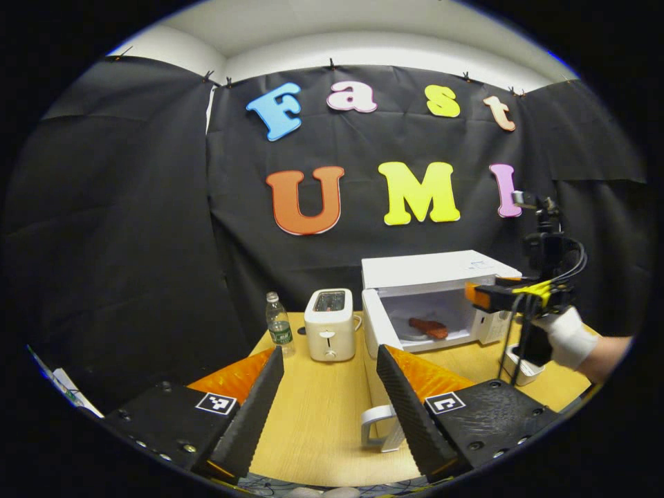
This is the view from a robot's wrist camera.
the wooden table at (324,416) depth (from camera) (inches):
12
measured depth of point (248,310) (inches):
34
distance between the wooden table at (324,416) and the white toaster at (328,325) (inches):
9
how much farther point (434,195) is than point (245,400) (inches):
29
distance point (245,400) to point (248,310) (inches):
35
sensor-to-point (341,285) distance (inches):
33
